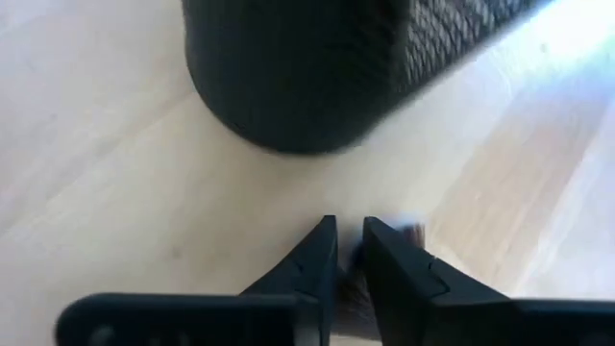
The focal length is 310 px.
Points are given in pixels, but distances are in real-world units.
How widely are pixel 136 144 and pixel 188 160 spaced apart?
0.015 m

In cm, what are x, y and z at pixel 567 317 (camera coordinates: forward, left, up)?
(3.4, -2.8, -1.5)

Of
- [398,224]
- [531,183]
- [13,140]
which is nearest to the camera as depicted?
[13,140]

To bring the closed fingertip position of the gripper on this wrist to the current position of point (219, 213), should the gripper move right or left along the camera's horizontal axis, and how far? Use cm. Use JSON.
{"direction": "left", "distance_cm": 3.8}

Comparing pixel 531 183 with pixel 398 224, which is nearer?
pixel 398 224

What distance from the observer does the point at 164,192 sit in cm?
9.2

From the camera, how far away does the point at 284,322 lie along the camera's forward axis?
1.42 inches

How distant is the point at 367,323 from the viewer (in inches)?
4.01

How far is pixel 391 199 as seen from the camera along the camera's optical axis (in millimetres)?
114

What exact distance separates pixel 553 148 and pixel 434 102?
6.9cm

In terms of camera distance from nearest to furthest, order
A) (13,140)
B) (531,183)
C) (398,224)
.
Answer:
(13,140), (398,224), (531,183)

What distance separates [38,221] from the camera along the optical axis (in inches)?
3.17

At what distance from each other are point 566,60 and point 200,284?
0.203m

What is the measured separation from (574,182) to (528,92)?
0.048m

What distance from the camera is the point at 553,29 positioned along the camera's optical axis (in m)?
0.162

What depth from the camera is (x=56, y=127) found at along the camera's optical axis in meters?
0.086

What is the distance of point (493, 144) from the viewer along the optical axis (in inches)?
5.29

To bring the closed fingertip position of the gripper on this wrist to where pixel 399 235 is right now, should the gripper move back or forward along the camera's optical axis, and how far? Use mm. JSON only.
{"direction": "back", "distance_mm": 24}

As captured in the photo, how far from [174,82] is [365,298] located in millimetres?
94

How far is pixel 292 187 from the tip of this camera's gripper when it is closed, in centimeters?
2.3

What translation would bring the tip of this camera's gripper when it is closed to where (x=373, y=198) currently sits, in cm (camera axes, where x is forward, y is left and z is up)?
(0.3, -1.3, 1.1)

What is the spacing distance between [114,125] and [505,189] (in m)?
0.148

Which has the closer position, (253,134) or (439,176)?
(253,134)

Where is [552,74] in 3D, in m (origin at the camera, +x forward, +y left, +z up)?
(0.155, -0.122, 0.051)

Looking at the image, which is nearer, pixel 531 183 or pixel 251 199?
pixel 251 199

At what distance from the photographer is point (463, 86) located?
0.135 m

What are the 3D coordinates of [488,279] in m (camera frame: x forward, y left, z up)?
(0.121, -0.070, -0.040)
